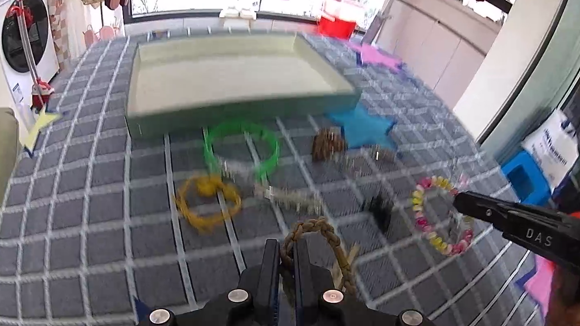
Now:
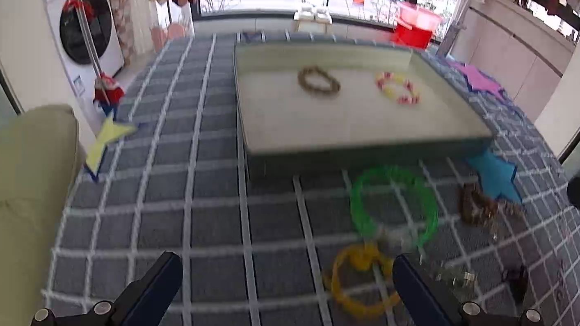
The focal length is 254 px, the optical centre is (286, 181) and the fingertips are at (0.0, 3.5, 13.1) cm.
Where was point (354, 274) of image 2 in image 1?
[199, 197]
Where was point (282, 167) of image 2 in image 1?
[152, 126]
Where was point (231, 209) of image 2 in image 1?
[119, 160]
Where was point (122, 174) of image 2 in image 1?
[50, 148]
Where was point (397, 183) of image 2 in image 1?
[250, 133]
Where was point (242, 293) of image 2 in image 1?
[120, 215]
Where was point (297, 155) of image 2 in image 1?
[161, 115]
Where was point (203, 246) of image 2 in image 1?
[97, 186]
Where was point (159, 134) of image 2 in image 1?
[77, 117]
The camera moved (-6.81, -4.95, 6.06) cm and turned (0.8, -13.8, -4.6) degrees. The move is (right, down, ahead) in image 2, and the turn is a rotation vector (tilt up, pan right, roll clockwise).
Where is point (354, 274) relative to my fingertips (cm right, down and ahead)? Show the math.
In image 1: (199, 197)
Lens distortion: too large to triangulate
Depth by eye: about 15.8 cm
Right of the camera: about 4.6 cm
Down from the camera: about 6.2 cm
Offset = (right, down, depth) - fingertips = (4.6, 6.2, 15.8) - (0.0, 3.5, 13.1) = (4.6, 2.7, 2.7) cm
Between the fingers? no
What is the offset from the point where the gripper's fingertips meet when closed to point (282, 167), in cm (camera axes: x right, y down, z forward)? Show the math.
In image 1: (152, 126)
Lens distortion: too large to triangulate
Depth by eye: about 18.9 cm
Right of the camera = (x - centre x) * depth / focal length = (282 - 286) * 18.9 / 254 = -0.3 cm
Down from the camera = (y - centre y) * depth / focal length = (167 - 181) * 18.9 / 254 = -1.0 cm
Offset = (right, down, depth) - fingertips = (-0.3, -1.0, 18.9) - (0.0, 3.5, 13.1) = (-0.3, -4.5, 5.8) cm
Between the fingers? no
